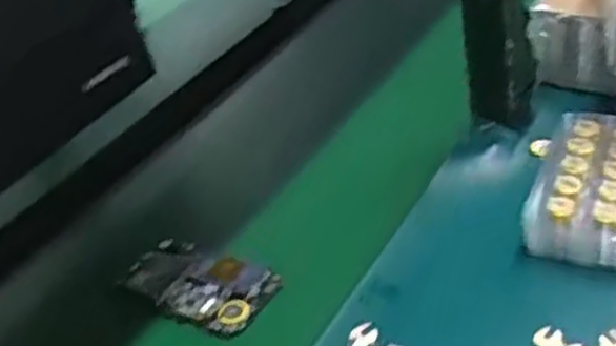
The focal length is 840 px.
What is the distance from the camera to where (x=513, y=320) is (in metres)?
0.584

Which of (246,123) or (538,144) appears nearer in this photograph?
(538,144)

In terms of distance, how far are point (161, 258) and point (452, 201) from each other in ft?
0.772

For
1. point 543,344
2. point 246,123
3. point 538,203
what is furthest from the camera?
point 246,123

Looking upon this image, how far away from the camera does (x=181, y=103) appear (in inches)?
46.65

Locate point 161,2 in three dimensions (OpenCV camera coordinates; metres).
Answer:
(-0.246, -0.288, 1.425)

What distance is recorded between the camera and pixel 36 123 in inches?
28.22

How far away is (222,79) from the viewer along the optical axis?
3.890 ft

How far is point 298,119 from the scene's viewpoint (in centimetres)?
124.4

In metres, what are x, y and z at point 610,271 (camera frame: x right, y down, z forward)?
(0.212, 0.069, 0.580)

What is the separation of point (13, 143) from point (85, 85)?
8.8cm

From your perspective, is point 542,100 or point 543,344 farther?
point 542,100

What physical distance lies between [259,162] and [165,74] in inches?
10.14

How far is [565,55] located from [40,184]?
84.3cm

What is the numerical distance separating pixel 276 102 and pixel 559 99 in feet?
1.733

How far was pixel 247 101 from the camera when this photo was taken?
1.216 meters

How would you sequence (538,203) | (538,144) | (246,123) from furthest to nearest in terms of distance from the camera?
(246,123), (538,144), (538,203)

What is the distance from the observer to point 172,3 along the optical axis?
55.34 inches

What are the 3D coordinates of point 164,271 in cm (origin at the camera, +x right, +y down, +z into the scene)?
(-11.2, 7.7, 67.1)

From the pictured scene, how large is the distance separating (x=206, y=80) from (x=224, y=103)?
0.048 m

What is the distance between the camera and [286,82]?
121.0 cm

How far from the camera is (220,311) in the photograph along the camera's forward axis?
2.048 ft

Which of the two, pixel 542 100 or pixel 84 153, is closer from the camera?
pixel 542 100
